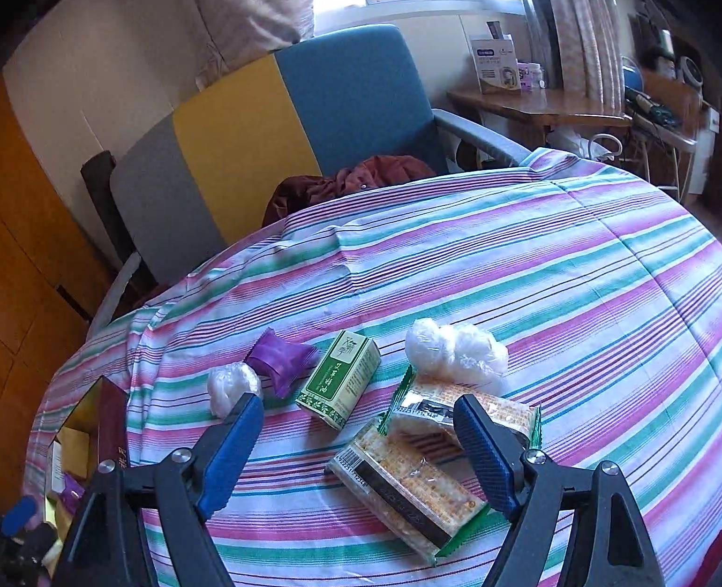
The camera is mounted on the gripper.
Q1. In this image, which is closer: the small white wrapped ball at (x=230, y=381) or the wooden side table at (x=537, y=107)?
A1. the small white wrapped ball

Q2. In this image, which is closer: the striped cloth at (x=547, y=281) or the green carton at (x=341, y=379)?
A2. the green carton

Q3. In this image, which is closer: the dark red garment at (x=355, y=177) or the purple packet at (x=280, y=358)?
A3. the purple packet

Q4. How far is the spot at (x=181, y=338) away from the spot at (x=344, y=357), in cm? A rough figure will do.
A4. 25 cm

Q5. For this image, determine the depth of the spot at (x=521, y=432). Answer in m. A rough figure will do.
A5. 0.14 m

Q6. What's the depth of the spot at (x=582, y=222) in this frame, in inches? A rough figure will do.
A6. 11 in

